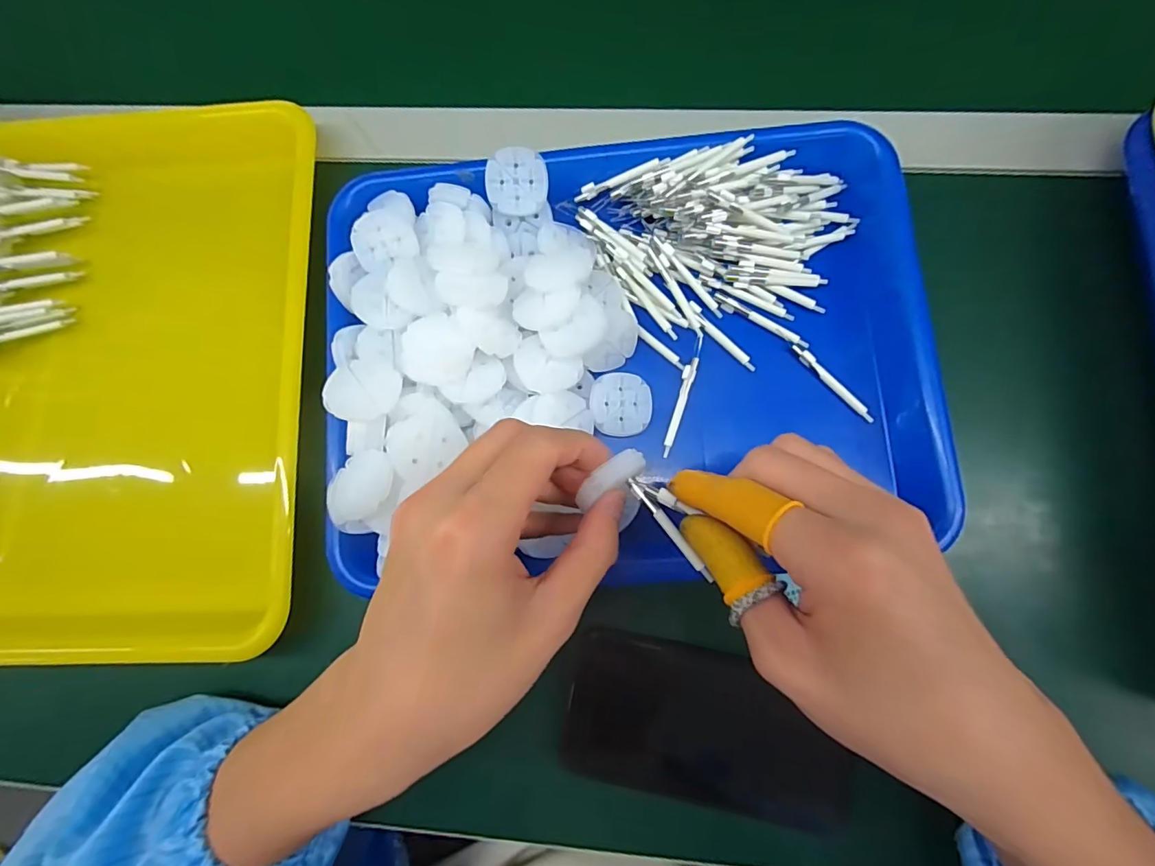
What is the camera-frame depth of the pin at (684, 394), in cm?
29.0
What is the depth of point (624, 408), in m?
0.28
